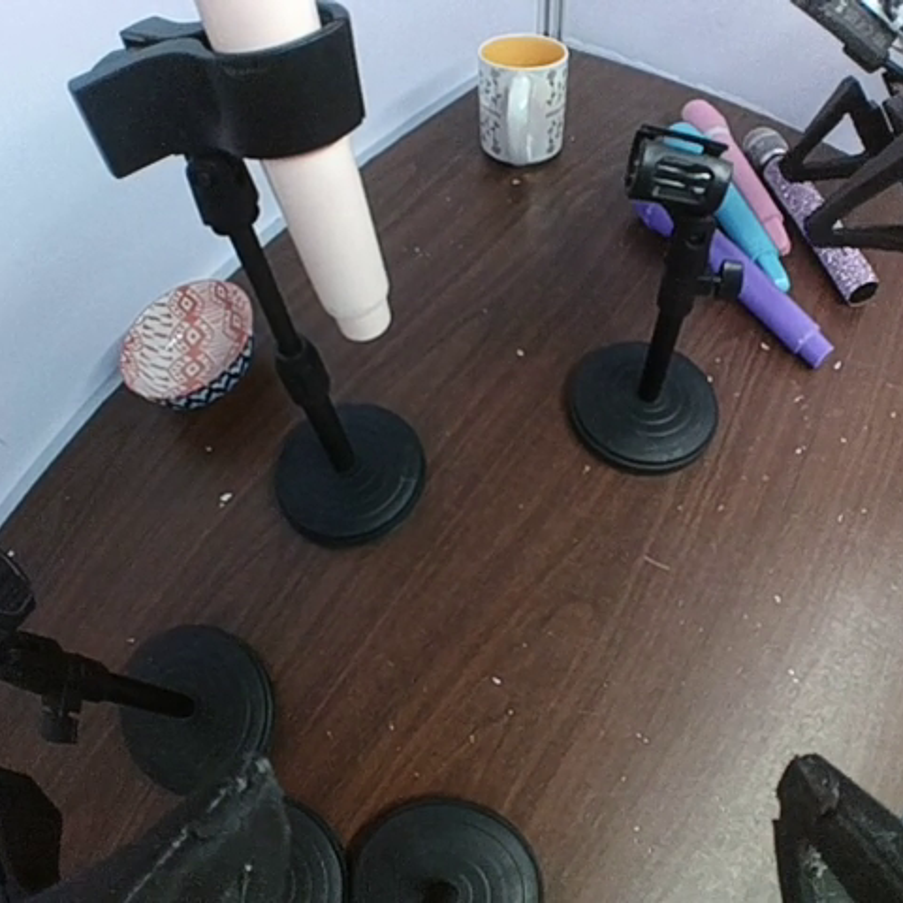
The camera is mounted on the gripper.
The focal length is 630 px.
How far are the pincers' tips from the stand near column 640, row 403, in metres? About 0.383 metres.
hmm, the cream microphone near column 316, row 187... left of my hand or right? Left.
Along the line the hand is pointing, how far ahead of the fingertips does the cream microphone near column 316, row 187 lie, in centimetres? About 15.7 centimetres.
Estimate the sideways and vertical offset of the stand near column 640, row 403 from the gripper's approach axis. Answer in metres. Right 0.079 metres, then down 0.055 metres.
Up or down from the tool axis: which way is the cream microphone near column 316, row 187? Up.
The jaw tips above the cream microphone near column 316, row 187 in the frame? No.
